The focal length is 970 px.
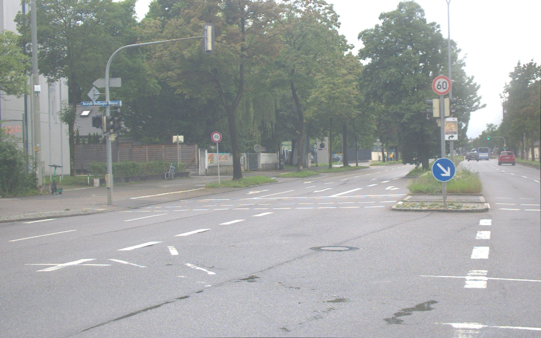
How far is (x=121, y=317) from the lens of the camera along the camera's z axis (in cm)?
919

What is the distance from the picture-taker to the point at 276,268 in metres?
12.7

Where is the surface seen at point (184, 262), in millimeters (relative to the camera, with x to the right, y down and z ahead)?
(-1226, 1406, 14034)

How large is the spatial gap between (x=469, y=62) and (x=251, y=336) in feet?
190

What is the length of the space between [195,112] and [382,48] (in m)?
16.5

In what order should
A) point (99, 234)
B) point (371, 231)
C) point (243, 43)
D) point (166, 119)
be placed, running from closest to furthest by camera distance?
point (371, 231), point (99, 234), point (243, 43), point (166, 119)

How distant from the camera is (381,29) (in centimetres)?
6238

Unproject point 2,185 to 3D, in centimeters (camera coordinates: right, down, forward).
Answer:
(-1126, 83, 4082)

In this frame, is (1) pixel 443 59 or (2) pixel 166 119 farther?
(2) pixel 166 119

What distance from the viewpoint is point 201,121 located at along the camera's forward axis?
70.8 m

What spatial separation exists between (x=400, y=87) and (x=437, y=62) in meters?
2.85

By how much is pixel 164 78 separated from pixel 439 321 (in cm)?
5347

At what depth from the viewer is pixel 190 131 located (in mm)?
75771

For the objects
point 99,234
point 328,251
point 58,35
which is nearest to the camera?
point 328,251

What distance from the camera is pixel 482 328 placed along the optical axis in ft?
27.6

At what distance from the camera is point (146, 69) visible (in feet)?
197

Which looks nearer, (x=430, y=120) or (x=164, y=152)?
(x=430, y=120)

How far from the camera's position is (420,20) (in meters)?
61.1

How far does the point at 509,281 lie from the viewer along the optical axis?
447 inches

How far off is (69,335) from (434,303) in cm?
376

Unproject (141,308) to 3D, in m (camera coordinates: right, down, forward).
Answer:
(-1.28, 1.42, 9.67)

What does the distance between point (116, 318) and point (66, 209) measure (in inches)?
922

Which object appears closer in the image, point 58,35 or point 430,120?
point 58,35
